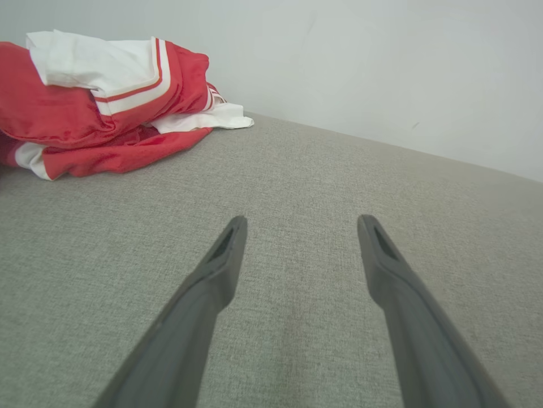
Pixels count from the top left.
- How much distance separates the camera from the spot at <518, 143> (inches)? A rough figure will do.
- Approx. 22 in.
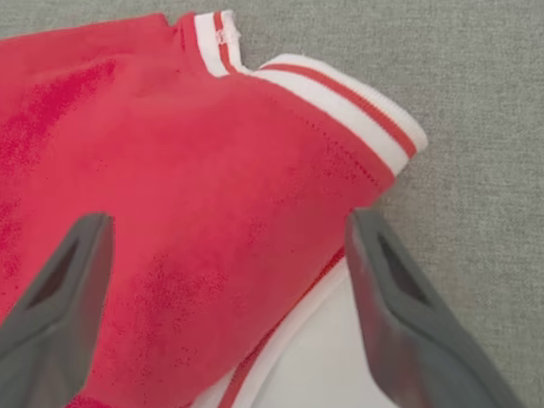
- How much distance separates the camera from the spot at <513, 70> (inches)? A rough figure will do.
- Approx. 9 in.
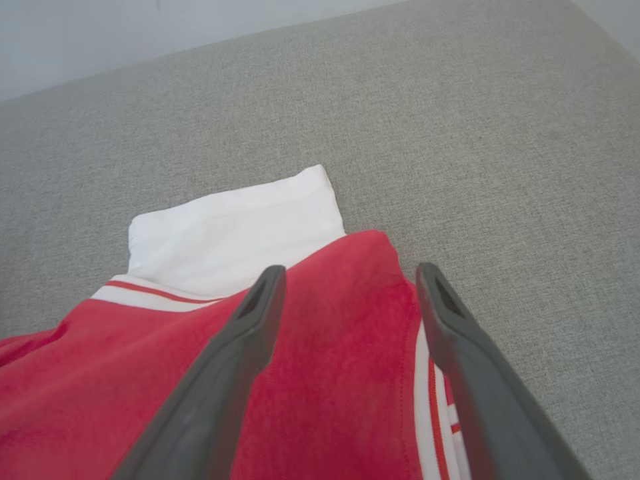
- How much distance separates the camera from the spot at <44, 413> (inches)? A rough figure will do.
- Approx. 6 in.
